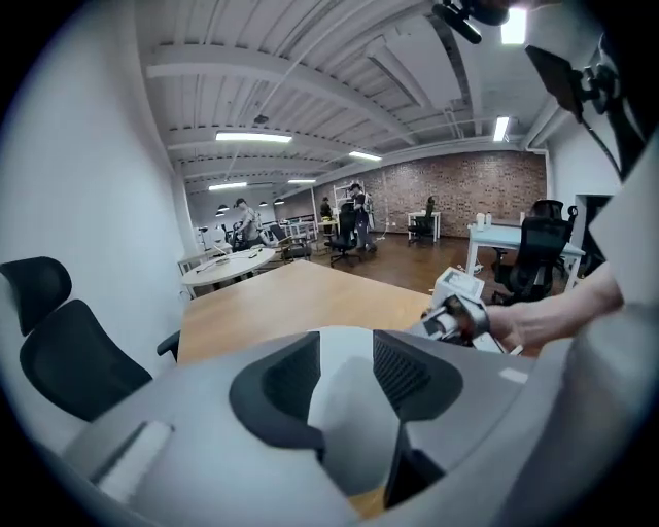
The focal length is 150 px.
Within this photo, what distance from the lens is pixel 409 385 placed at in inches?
2.51
